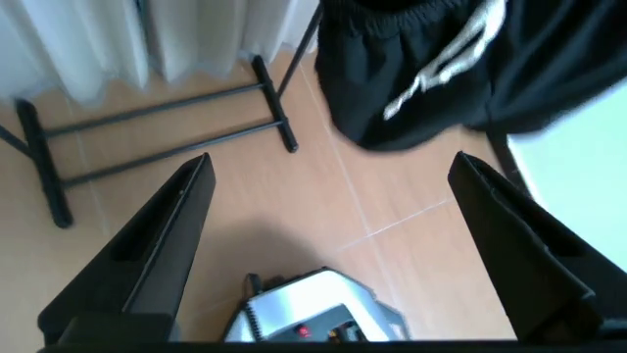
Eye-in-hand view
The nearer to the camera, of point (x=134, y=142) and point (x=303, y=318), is point (x=303, y=318).
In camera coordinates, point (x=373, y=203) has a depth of 1.282 m.
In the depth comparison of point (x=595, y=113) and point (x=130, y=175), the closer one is point (x=130, y=175).
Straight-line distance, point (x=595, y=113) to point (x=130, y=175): 1.672 m.
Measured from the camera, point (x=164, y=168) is 1.060 m away.
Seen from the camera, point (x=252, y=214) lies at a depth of 1.110 m.
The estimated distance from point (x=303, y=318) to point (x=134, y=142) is 0.769 m.
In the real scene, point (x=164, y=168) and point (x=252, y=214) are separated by 0.329 m, point to point.
